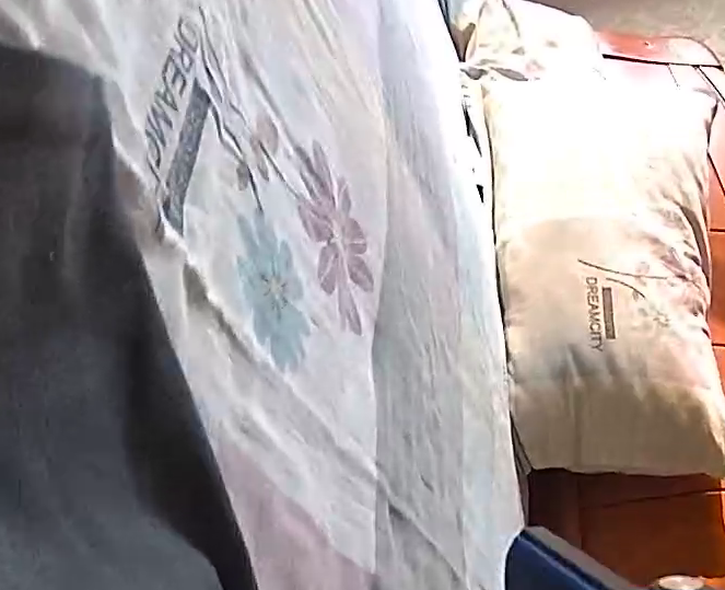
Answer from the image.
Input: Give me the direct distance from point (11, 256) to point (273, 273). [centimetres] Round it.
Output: ~20 centimetres
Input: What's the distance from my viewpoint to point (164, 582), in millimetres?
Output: ~181 millimetres
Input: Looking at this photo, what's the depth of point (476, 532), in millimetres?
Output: ~697 millimetres
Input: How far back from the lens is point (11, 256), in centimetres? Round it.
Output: ~15 centimetres
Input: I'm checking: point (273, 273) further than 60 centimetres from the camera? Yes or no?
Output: no
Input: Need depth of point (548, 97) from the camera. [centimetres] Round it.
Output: ~133 centimetres
